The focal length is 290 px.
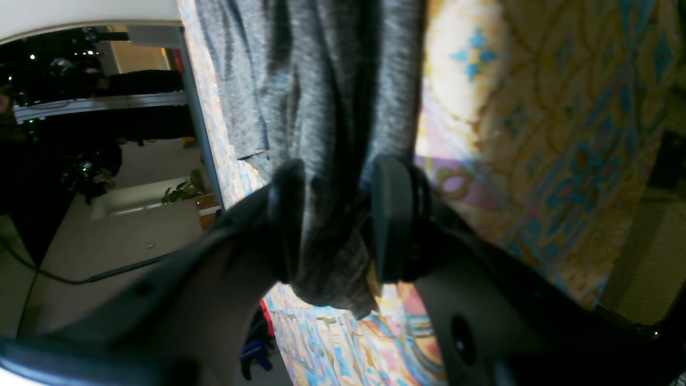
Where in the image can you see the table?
(562, 134)

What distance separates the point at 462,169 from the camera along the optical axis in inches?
3.74

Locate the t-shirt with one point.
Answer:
(321, 96)

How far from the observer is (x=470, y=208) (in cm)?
9.8

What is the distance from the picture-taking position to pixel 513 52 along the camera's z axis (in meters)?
0.080

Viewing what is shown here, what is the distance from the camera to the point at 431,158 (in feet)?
0.313

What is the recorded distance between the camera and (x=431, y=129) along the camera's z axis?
3.67 inches

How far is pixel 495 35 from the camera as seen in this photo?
79mm

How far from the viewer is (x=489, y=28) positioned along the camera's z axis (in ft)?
0.257
